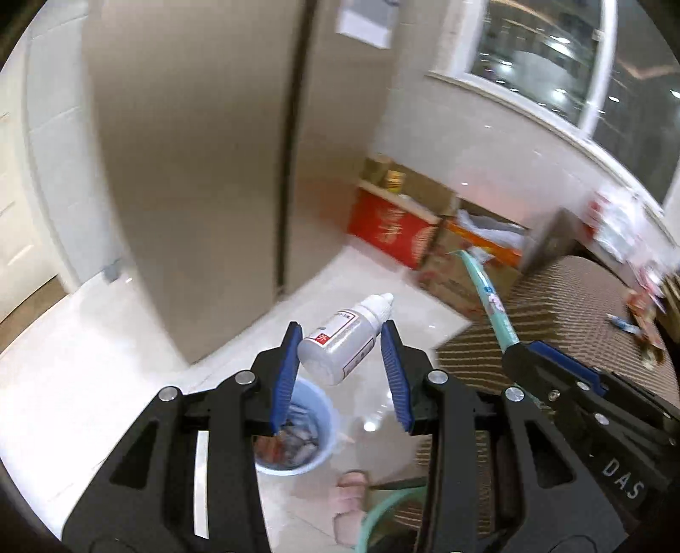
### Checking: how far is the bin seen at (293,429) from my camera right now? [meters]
~0.613 m

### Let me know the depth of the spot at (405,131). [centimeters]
~116.7 cm

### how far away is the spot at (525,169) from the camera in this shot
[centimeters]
~90.5 cm

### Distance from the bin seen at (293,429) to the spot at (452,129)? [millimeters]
~1327 mm

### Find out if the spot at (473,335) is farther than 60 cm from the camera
nope

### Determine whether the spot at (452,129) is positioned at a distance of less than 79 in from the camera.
yep

